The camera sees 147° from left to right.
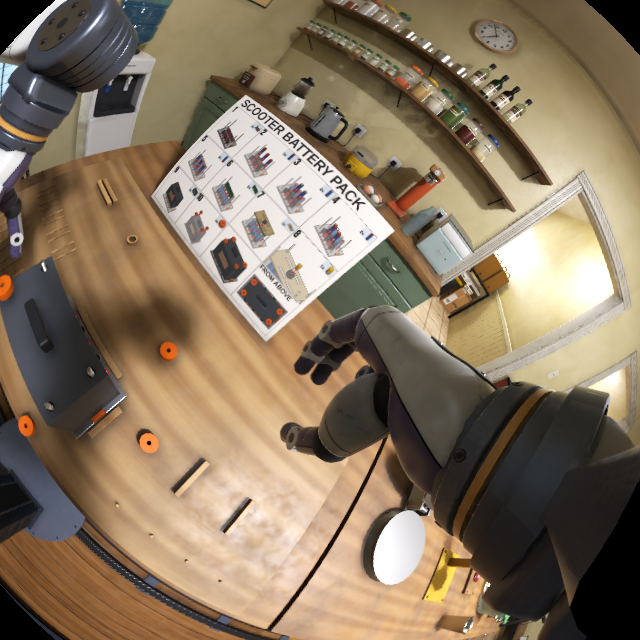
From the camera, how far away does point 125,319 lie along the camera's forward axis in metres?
0.30

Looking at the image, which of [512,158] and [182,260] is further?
[512,158]

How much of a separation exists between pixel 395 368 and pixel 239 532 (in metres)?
0.36

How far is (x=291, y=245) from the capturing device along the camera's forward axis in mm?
411

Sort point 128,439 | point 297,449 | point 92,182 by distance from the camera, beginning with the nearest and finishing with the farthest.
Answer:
1. point 297,449
2. point 128,439
3. point 92,182

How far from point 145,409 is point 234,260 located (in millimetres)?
293

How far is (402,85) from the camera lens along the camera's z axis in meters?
0.98

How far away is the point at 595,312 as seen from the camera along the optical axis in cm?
110.3

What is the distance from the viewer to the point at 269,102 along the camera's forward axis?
1.22 m

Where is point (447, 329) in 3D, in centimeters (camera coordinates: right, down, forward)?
(185.0, 13.8, 330.8)

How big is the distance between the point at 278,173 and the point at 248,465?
48.3 centimetres

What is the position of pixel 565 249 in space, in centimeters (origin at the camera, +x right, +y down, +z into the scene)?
(326.2, -93.7, 208.0)

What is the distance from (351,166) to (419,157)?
56.0 centimetres

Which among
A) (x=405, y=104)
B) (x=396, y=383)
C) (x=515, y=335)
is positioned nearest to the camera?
(x=396, y=383)

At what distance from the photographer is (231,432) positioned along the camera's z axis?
334 mm

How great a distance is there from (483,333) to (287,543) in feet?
9.79

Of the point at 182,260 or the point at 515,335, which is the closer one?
the point at 182,260

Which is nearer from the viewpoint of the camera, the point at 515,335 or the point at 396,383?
the point at 396,383

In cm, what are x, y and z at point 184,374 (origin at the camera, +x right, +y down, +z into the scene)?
(-20.3, 8.2, 33.1)

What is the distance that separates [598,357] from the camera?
115.5 cm

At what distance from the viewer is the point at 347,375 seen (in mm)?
545

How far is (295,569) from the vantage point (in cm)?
27.0

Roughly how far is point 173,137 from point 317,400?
2.23 meters
